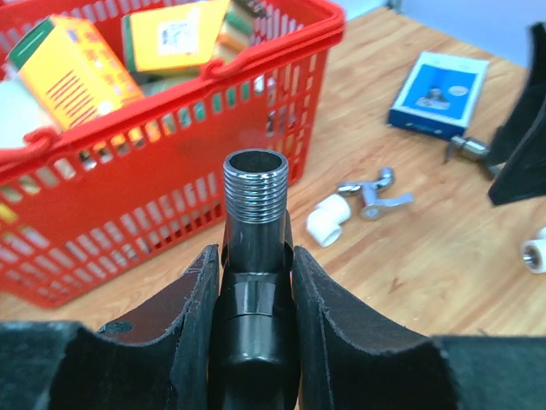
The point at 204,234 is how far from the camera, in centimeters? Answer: 49.9 centimeters
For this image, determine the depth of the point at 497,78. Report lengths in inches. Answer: 26.6 inches
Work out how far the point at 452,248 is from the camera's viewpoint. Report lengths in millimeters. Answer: 467 millimeters
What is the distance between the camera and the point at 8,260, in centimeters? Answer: 34.3 centimeters
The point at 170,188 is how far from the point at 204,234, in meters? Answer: 0.117 meters
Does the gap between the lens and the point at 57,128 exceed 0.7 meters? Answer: no
